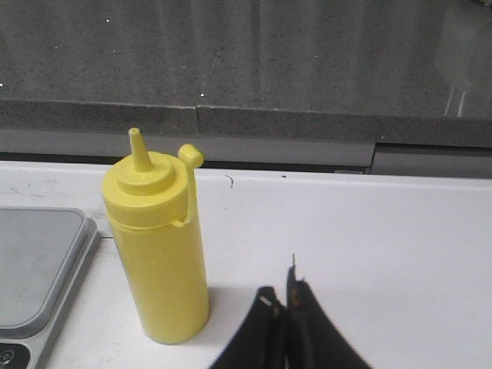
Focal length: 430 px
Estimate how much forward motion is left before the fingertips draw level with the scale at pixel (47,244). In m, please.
0.273 m
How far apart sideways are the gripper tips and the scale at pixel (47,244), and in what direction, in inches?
8.8 in to the left
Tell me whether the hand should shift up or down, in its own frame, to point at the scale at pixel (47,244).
down
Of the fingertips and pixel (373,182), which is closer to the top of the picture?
pixel (373,182)
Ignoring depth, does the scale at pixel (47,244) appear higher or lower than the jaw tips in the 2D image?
higher
